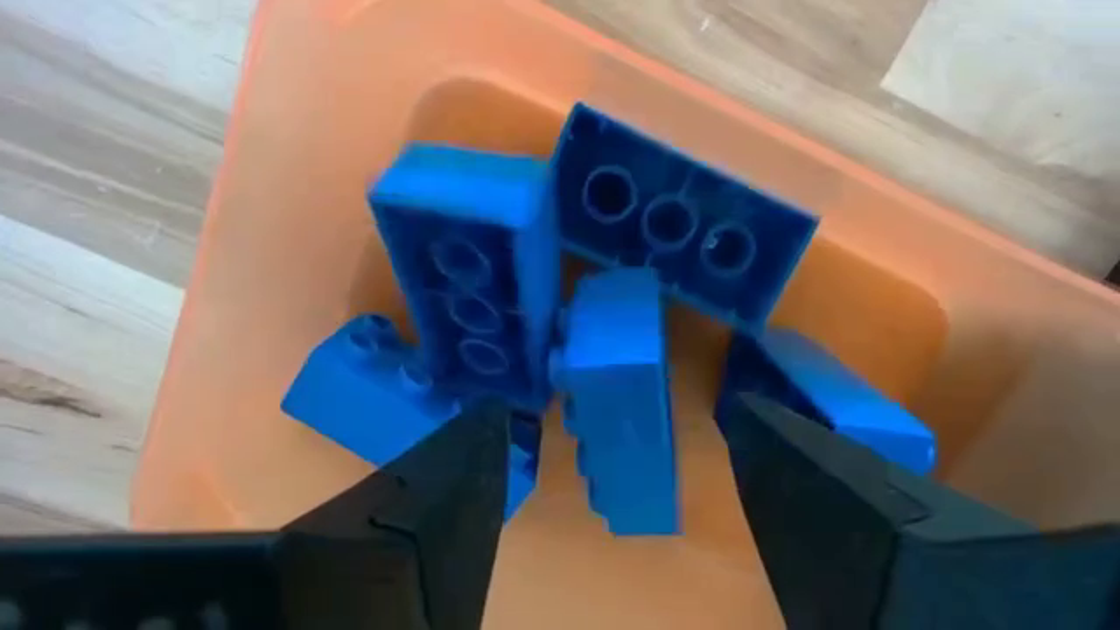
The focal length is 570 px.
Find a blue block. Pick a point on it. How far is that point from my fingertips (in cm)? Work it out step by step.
Where the fingertips would meet: pixel (626, 412), depth ≈ 10.9 cm
Blue block: pixel (655, 210), depth ≈ 12.7 cm
Forward = object depth − fingertip depth = 12.7 − 10.9 = 1.8 cm
Right of the fingertips ≈ 0.8 cm
Down from the fingertips ≈ -4.2 cm
Distance = √(forward² + right² + down²) = √(1.8² + 0.8² + (-4.2)²) = 4.6 cm
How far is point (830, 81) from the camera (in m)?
0.149
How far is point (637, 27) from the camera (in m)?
0.146
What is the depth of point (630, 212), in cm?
12.8
